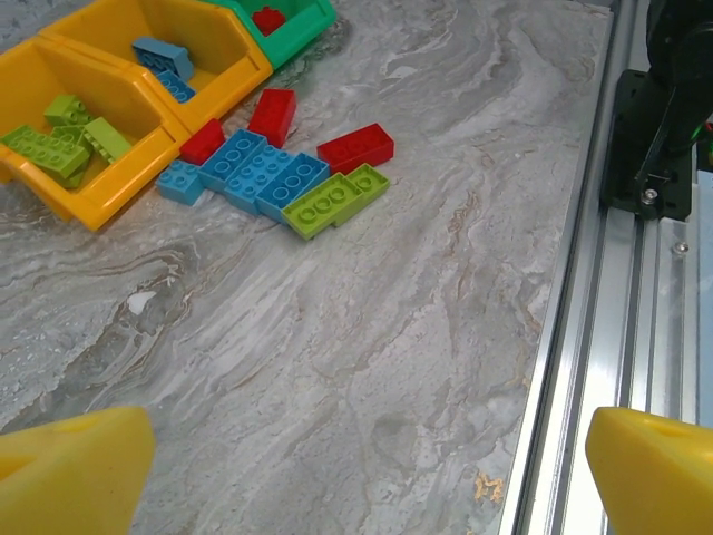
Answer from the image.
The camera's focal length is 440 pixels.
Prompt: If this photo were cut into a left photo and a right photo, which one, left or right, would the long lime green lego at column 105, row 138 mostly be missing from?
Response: right

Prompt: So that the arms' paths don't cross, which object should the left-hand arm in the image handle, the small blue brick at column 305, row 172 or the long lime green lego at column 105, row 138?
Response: the long lime green lego

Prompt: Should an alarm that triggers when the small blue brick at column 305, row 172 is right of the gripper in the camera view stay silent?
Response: yes

